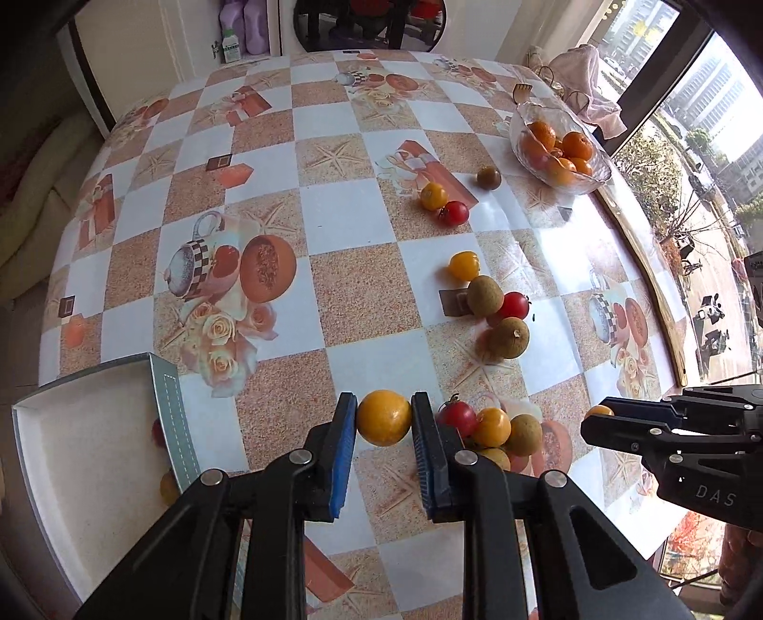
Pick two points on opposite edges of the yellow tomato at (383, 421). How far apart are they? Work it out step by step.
True size ≈ 2.3 cm
Edge pixels: (383, 389), (383, 447)
Apparent size = 447 - 389 = 58 px
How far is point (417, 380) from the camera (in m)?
0.18
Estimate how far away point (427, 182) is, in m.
0.23
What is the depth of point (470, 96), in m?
0.29
